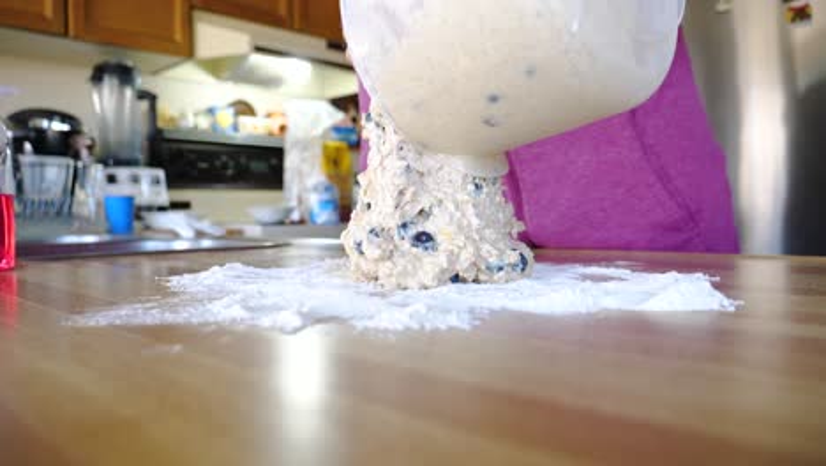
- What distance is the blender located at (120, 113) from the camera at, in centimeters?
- I'd estimate 194.0 cm.
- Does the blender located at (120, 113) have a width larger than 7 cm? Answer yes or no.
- yes
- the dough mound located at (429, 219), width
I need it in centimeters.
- Somewhere near 11.5 cm.
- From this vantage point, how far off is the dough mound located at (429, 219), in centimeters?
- Estimated at 62.2 cm.
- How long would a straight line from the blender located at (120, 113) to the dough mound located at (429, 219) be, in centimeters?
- I get 155.6 cm.
